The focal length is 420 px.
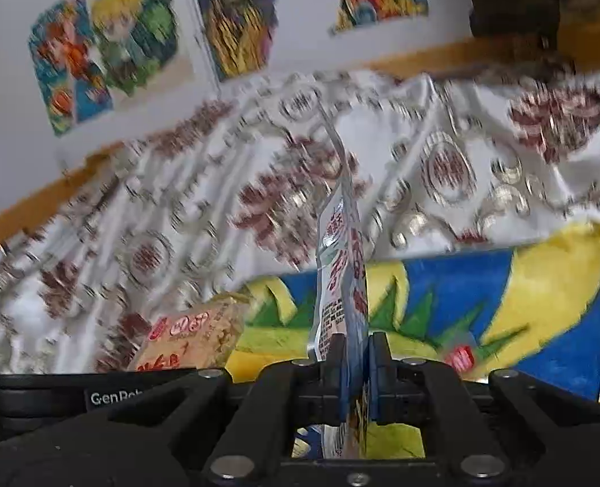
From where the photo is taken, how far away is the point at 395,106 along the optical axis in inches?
20.55

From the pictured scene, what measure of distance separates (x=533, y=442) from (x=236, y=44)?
3.432ft

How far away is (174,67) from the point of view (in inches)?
39.04

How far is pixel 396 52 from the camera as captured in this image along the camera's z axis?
89.9cm

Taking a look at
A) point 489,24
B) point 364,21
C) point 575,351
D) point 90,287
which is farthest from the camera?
point 364,21

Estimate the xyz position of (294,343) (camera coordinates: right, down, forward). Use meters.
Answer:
(-0.006, 0.091, 0.382)

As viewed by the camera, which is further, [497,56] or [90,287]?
[497,56]

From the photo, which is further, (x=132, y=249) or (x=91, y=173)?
(x=91, y=173)

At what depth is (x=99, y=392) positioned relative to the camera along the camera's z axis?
5.40 inches

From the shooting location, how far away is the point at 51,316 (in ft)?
1.638

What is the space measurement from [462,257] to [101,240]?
1.558ft

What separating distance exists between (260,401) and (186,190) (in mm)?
526

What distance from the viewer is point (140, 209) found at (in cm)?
58.2

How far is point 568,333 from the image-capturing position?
0.251 m

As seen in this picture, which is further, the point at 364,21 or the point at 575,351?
the point at 364,21

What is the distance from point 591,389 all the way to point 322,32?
0.925 meters

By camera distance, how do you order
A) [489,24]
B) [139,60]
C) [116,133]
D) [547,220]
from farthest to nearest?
[116,133] → [139,60] → [489,24] → [547,220]

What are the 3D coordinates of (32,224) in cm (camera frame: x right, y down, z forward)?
(-58.5, -3.9, 79.2)

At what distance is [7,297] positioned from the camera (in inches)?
20.58

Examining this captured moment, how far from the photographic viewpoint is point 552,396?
2.79 inches

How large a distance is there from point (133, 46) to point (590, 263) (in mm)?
1114

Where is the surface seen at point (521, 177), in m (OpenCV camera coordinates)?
(0.252, -0.077, 0.437)

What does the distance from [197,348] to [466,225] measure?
31.0 cm
